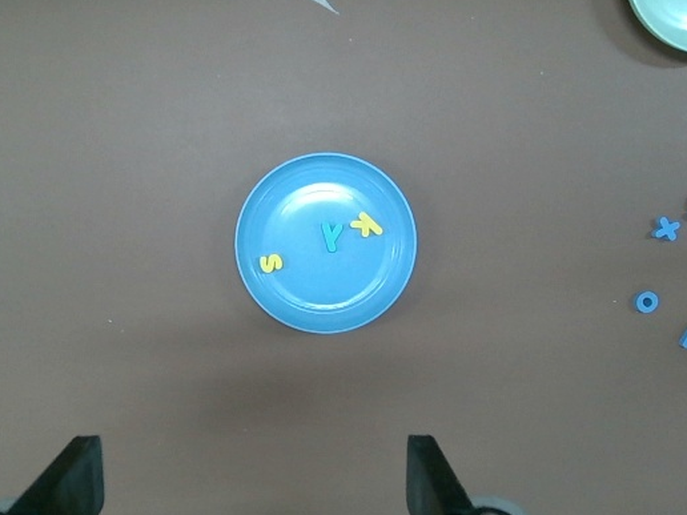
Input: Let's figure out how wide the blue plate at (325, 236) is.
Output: about 20 centimetres
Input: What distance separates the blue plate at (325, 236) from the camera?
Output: about 58 centimetres
